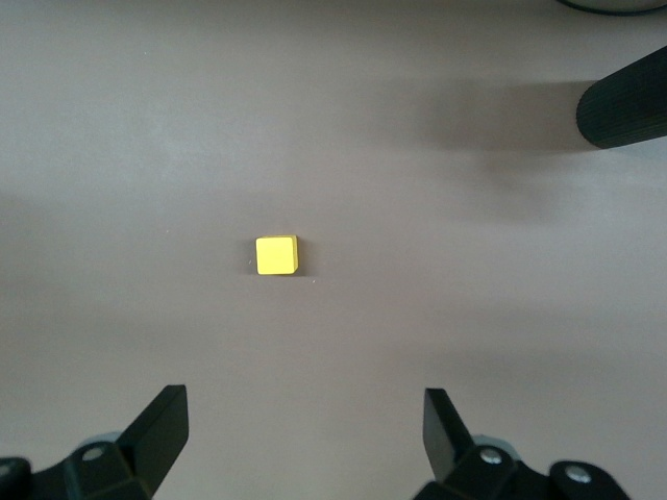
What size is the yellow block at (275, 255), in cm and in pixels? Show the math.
Actual size: about 5.5 cm
Opposite edges: (256, 255), (297, 255)
Apparent size = 297 - 256 = 41 px
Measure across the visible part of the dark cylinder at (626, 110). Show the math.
Actual size: about 8.5 cm
Opposite edges: (618, 71), (634, 142)
Apparent size = sqrt((634 - 618)^2 + (142 - 71)^2) = 73 px
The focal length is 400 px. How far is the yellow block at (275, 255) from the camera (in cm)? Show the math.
Distance = focal length * actual size / apparent size = 400 * 5.5 / 41 = 53.7 cm
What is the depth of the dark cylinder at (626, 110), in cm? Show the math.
Distance = focal length * actual size / apparent size = 400 * 8.5 / 73 = 46.6 cm
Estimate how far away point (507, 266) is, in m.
0.589
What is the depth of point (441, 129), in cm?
57.0
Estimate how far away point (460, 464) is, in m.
0.103
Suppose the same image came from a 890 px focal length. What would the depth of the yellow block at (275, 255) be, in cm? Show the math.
Distance = focal length * actual size / apparent size = 890 * 5.5 / 41 = 119.4 cm
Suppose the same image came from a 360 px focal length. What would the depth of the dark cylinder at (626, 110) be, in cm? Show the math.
Distance = focal length * actual size / apparent size = 360 * 8.5 / 73 = 41.9 cm
